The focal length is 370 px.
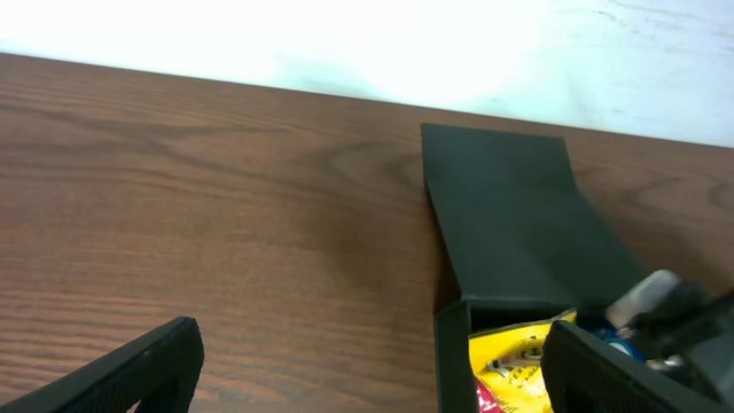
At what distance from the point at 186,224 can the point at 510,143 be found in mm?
400

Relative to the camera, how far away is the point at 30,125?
0.404 metres

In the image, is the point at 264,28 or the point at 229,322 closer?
the point at 229,322

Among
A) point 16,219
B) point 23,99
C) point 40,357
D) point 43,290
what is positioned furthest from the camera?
point 23,99

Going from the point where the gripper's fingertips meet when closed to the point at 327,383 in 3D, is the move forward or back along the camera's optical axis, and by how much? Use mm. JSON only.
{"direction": "forward", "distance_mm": 242}

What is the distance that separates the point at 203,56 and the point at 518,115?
0.428 metres

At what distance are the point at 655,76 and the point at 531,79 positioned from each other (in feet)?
0.521

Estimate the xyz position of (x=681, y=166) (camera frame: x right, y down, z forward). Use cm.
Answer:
(44.0, -5.6, 52.0)

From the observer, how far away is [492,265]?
1.118 feet

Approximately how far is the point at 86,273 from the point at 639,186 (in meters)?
0.649

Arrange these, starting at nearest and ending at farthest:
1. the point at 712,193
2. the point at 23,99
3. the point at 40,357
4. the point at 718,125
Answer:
the point at 40,357 < the point at 23,99 < the point at 712,193 < the point at 718,125

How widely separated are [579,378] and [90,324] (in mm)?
393

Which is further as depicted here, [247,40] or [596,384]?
[247,40]

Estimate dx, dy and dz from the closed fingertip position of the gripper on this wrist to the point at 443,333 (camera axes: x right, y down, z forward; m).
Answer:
(0.070, 0.085, 0.255)

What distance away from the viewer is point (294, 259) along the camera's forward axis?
0.382 metres

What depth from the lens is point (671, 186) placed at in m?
0.501

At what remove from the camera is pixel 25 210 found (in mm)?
364

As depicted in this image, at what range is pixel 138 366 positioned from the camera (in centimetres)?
7.1

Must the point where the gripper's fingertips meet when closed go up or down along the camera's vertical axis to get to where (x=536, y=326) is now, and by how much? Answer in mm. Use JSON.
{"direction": "down", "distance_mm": 64}

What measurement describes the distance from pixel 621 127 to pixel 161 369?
25.37 inches

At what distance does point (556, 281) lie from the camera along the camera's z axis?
0.337 meters

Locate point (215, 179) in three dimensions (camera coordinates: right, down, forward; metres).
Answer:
(-0.170, -0.030, 0.407)

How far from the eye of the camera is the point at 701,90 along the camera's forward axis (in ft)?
1.615

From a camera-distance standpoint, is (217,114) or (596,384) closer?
(596,384)

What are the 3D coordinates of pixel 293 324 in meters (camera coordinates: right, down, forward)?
(-0.074, 0.112, 0.354)

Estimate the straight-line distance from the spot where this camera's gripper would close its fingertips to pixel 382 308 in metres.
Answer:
0.287

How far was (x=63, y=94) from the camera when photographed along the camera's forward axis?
42.6 centimetres
